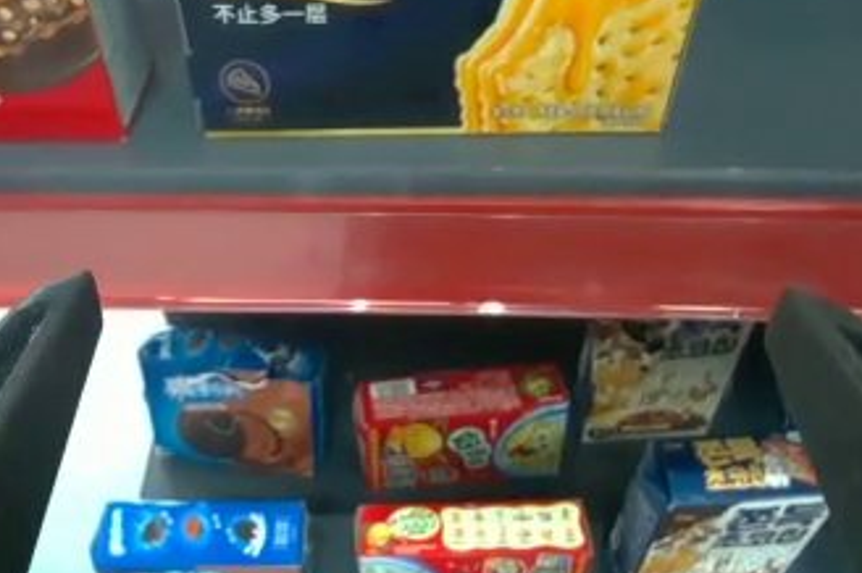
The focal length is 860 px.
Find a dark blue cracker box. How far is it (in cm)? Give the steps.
Pixel: (198, 561)
Endpoints: (95, 563), (303, 563)
Apparent size = 303 − 95 = 208 px
Physical size ≈ 12.3 cm
Depth = focal length × physical size ÷ apparent size = 860 × 12.3 ÷ 208 = 50.9 cm
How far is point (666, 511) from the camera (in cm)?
46.6
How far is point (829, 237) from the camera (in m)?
0.269
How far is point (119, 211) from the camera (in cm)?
27.2
